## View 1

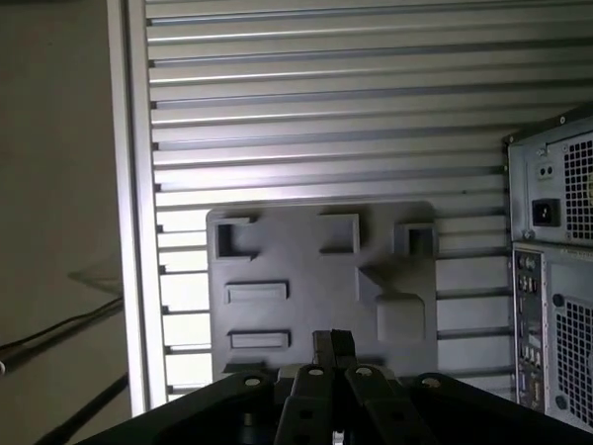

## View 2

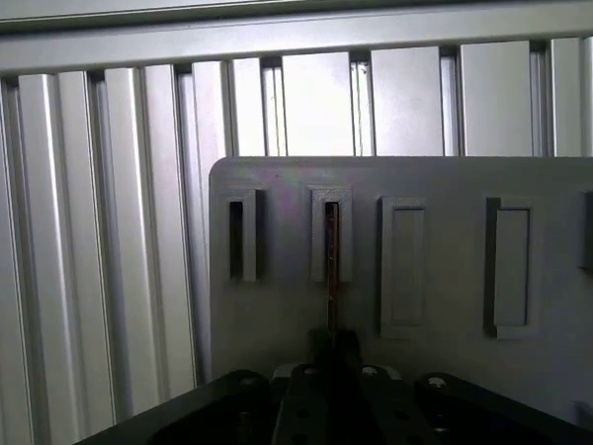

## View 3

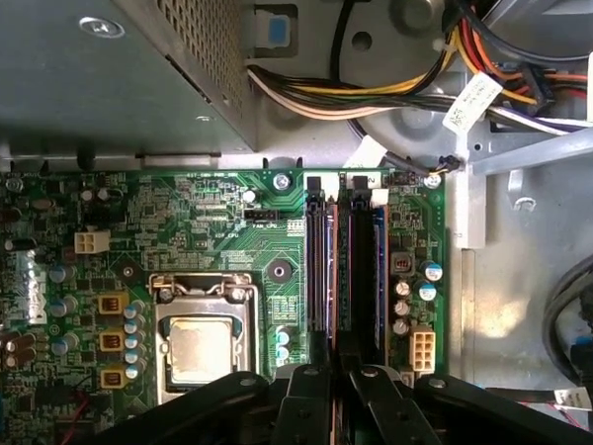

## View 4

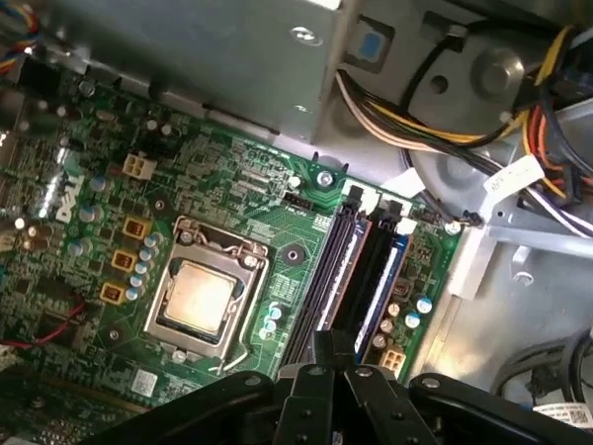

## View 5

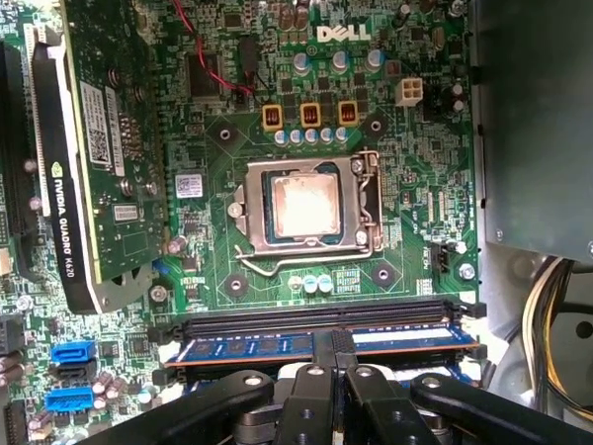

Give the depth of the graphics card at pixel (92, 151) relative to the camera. 126 millimetres from the camera.
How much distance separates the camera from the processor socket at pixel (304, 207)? Somewhere near 191 millimetres.
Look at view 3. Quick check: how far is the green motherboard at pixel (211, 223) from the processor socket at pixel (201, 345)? Around 59 millimetres.
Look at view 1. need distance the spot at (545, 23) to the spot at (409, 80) My estimate is 140 millimetres.
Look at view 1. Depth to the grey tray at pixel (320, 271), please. It's about 370 millimetres away.
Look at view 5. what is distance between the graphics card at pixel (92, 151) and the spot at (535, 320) Around 217 millimetres.
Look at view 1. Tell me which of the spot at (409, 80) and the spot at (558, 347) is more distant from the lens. The spot at (409, 80) is deeper.
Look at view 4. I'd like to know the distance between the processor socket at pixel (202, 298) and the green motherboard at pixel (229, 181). They're about 63 millimetres apart.
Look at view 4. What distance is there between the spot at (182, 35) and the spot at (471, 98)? About 166 millimetres, straight-line.
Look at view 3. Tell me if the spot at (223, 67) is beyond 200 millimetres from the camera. No.
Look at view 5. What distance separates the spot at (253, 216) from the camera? 191 millimetres from the camera.
